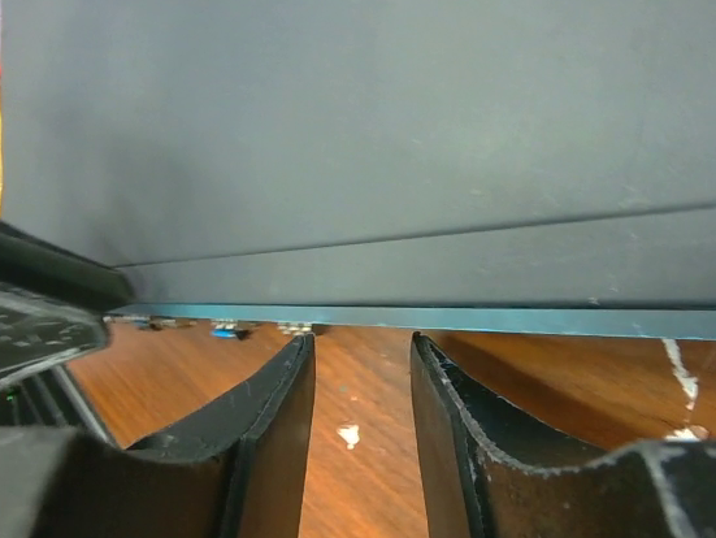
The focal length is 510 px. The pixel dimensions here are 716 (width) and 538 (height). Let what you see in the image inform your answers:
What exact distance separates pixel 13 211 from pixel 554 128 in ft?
1.161

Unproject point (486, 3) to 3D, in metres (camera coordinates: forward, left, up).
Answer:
(0.105, -0.026, 0.054)

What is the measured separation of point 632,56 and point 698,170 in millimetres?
23

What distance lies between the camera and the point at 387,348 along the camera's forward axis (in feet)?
0.579

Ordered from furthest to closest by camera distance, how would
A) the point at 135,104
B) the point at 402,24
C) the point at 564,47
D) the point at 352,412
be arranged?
the point at 135,104 > the point at 352,412 > the point at 402,24 > the point at 564,47

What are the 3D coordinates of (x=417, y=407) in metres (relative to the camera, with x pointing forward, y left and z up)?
(0.129, -0.015, -0.035)

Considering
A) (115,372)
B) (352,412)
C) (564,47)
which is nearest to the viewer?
(564,47)

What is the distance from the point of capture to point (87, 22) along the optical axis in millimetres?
250

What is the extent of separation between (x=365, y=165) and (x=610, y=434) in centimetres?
9.1

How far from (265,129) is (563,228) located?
96 mm

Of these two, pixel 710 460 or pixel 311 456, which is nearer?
pixel 710 460

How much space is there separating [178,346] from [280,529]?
199mm

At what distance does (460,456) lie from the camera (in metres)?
0.072

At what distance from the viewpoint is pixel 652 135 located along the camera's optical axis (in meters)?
0.083

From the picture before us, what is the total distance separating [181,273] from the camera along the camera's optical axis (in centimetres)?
18.7

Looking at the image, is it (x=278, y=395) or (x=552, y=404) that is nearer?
(x=278, y=395)

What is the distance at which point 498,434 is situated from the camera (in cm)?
7.7

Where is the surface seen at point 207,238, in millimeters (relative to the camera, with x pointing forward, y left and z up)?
(175, 51, 10)

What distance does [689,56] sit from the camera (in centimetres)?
8.0

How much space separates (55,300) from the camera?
170mm

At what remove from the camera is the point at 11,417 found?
1.340ft

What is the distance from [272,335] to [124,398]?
0.158 m

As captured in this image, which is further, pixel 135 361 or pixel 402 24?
pixel 135 361
